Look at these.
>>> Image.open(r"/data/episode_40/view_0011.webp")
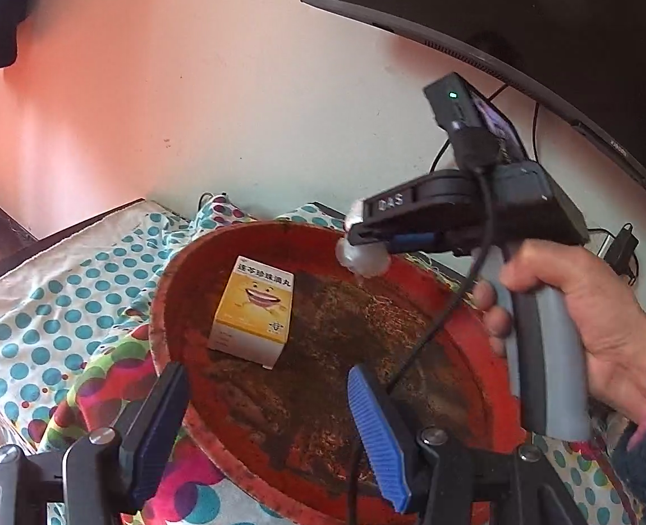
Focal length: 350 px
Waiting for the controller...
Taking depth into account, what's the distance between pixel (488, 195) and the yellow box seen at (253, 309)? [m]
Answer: 0.172
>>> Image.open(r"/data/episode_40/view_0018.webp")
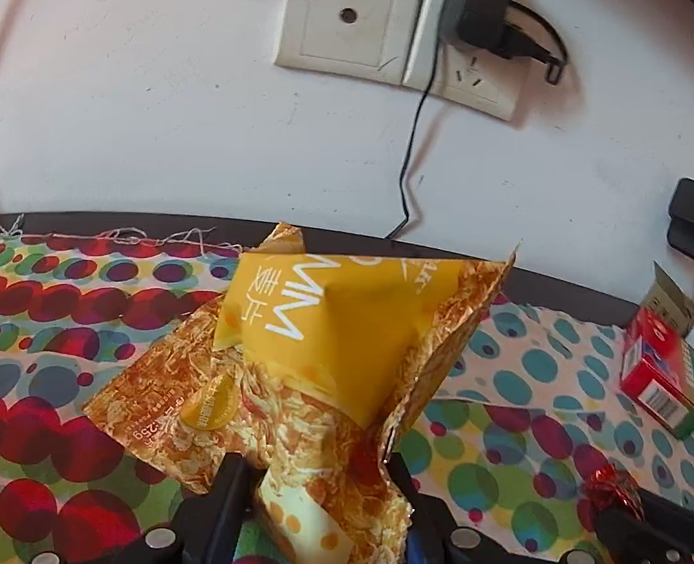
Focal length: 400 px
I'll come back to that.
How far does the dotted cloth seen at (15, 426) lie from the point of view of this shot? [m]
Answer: 0.114
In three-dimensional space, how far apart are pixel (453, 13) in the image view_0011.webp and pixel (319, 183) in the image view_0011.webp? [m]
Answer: 0.358
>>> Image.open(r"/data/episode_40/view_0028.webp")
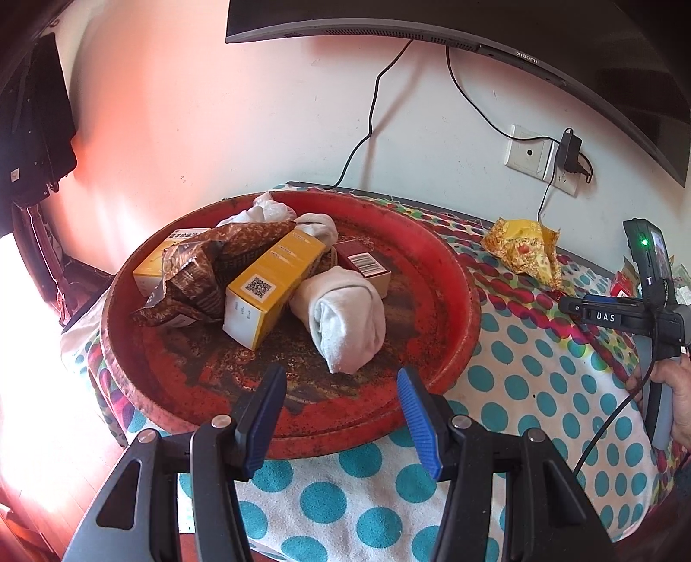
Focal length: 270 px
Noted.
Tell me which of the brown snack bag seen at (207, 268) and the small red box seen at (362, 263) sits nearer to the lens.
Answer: brown snack bag
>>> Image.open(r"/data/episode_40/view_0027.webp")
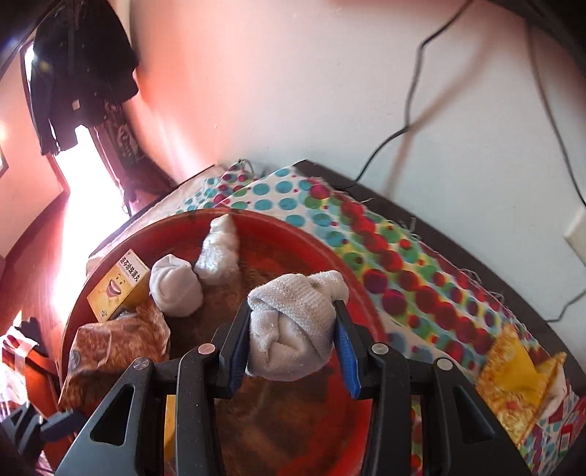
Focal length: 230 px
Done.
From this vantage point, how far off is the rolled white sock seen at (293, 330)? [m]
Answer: 0.095
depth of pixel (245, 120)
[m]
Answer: 0.437
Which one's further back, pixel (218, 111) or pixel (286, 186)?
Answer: pixel (218, 111)
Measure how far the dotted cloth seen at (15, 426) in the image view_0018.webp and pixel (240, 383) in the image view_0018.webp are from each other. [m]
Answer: 0.109
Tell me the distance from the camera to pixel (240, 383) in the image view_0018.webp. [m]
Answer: 0.113
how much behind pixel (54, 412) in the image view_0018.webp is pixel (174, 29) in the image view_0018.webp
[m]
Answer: 0.086
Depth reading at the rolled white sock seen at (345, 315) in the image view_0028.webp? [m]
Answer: 0.142
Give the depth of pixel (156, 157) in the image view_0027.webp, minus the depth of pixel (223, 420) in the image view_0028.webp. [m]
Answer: 1.224
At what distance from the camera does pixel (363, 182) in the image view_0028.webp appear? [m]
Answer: 0.485
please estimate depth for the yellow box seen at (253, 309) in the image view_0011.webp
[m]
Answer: 0.242
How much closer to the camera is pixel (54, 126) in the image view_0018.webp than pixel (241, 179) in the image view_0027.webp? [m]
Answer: 0.193
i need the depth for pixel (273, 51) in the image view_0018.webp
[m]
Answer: 0.231
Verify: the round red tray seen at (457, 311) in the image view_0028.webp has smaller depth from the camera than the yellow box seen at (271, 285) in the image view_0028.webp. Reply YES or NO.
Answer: NO
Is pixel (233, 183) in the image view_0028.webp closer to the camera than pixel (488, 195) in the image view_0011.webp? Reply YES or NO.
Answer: NO
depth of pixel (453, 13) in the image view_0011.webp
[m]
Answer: 0.330
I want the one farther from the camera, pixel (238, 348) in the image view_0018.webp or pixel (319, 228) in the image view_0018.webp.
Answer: pixel (319, 228) in the image view_0018.webp
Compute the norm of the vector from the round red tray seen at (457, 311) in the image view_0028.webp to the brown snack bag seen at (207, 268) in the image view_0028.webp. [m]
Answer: 0.190
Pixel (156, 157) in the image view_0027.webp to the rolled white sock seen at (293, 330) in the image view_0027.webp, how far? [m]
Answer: 1.685
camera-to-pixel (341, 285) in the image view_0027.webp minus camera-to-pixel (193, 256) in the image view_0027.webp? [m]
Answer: -0.122
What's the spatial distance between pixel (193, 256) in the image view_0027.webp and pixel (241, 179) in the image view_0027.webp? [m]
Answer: 0.230
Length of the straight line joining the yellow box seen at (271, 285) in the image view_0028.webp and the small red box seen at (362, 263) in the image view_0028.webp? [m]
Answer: 0.094
